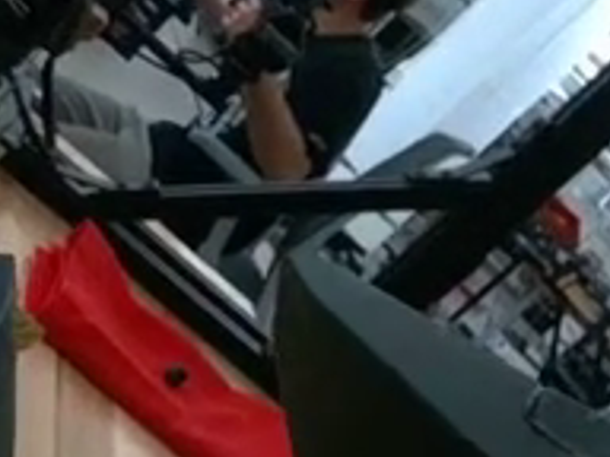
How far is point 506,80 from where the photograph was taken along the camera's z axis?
436.7cm

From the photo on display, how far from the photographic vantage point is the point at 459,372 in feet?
0.27

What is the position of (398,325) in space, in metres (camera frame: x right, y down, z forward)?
(0.007, 0.008, 0.092)

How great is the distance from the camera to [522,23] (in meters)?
4.36

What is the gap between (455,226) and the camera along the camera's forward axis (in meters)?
0.85

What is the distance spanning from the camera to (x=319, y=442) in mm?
96

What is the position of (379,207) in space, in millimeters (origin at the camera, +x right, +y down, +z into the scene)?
(53, -17, 836)

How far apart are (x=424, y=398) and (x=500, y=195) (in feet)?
2.55

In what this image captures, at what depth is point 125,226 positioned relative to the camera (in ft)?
2.73

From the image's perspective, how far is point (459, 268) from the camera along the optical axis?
0.86 metres

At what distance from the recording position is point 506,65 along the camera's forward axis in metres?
4.36

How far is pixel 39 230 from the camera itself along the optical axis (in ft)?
2.36

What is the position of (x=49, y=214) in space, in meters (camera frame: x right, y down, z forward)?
(-0.194, -0.010, 0.767)

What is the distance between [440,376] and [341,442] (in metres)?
0.01
